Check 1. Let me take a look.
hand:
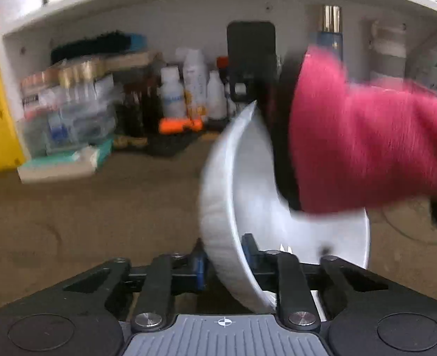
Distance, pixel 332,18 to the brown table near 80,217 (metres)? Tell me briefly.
About 0.500 m.
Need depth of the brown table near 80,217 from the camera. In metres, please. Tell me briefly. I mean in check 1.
It's about 0.250 m away.
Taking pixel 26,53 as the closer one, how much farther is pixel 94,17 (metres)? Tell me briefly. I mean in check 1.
Approximately 0.077 m.
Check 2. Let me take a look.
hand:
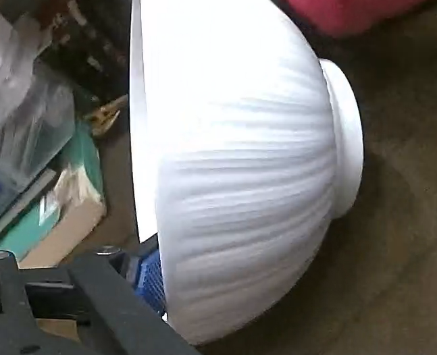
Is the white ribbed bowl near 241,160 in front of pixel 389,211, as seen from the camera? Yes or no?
Yes.
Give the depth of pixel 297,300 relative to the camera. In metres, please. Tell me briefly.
0.181 m from the camera.
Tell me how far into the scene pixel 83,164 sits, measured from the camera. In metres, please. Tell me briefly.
I'd estimate 0.302 m.
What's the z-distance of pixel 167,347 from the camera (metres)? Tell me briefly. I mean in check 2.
Maybe 0.074 m.
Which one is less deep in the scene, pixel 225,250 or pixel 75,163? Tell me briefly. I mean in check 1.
The closer one is pixel 225,250.
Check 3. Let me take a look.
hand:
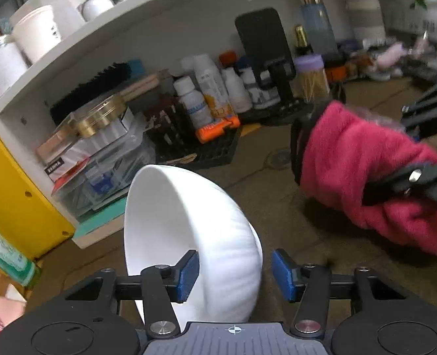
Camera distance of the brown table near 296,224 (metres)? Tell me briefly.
Close to 0.205 m.
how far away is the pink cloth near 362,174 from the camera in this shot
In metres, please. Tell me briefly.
Around 0.139 m.
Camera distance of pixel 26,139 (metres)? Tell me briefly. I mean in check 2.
It's roughly 0.299 m from the lens.
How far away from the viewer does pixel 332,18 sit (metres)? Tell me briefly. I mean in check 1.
Pixel 332,18 sits about 0.377 m away.
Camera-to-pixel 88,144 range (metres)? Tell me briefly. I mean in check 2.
0.329 m or so.
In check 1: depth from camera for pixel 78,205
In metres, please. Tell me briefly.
0.267 m or so.
